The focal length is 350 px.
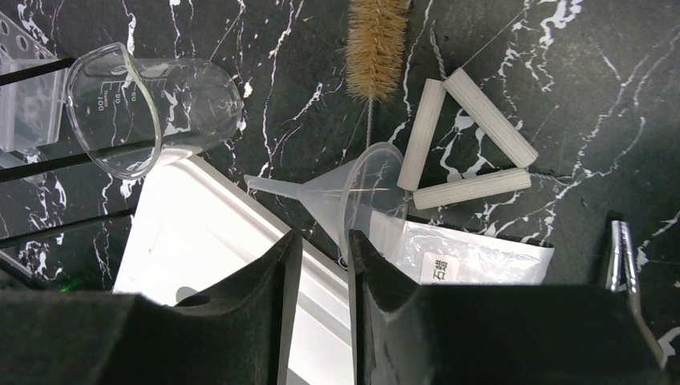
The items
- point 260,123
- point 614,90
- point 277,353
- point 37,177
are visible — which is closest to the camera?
point 277,353

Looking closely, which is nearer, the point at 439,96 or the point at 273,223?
the point at 439,96

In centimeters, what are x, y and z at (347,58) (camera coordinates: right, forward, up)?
(0.3, 16.6, 6.6)

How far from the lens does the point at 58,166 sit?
0.171m

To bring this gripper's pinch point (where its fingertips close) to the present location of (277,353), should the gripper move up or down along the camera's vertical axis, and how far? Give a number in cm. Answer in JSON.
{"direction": "down", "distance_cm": 2.6}

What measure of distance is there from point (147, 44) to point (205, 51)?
0.045 m

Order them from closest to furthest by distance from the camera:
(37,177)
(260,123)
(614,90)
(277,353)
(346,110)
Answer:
(277,353) → (614,90) → (346,110) → (260,123) → (37,177)

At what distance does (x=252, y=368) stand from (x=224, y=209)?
0.176 m

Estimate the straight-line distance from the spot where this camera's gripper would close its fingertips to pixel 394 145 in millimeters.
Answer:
69

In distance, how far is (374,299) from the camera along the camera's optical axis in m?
0.071

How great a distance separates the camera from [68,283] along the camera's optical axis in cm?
36.6

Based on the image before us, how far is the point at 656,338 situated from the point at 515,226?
0.292 feet

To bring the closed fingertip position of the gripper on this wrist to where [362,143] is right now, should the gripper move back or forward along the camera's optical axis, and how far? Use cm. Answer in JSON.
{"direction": "forward", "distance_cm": 4.4}

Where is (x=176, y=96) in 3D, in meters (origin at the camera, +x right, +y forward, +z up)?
(-0.079, 0.166, 0.048)

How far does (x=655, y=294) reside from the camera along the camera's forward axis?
0.549ft

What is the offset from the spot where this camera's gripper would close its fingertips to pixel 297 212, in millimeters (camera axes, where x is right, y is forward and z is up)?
(-20, 77, 7)

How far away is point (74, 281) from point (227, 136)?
0.287 m

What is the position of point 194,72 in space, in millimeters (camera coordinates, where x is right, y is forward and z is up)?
(-79, 187, 67)

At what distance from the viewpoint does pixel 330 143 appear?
7.89 inches

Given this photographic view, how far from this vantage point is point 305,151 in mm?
208

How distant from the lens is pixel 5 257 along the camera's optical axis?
396 mm

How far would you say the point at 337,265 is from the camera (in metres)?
0.228

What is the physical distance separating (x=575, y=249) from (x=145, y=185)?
277 millimetres

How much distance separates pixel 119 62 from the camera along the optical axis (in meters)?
0.158

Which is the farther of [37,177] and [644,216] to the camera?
[37,177]

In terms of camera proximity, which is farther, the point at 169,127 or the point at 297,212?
the point at 297,212

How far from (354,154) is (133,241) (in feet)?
0.675
